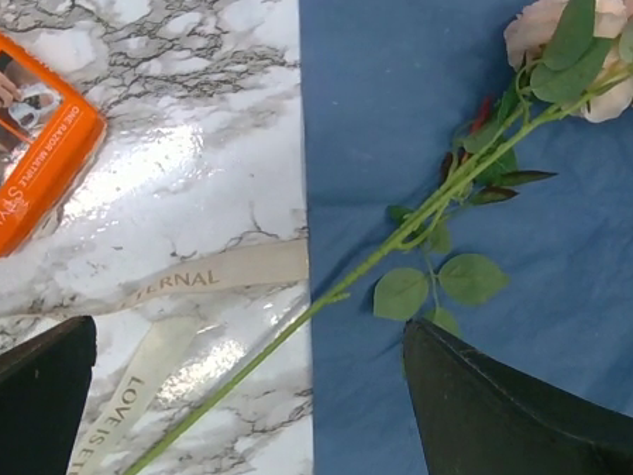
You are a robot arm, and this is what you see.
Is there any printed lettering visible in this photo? Yes, there is.
Depth reading at pixel [34, 261]? ~312 millimeters.
Which is the closer of the two, pixel [394, 230] or pixel [451, 375]? Pixel [451, 375].
Relative to pixel [42, 102], how far back does pixel [381, 399] sit? ~80 millimeters.
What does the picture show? It shows a gripper's view of a long-stemmed pale flower, lettered ribbon strips and an orange package on a marble-patterned and blue surface.
Camera distance of the beige ribbon at [196, 279]? ~320 millimeters.
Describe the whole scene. A long green flower stem with leaves and a pale bloom lies diagonally across a surface that is white marble-patterned on the left and blue cloth on the right. Pale ribbon strips with printed words lie on the marble-patterned side, and an orange package sits near the left edge. Two dark gripper fingers reach in from the bottom corners.
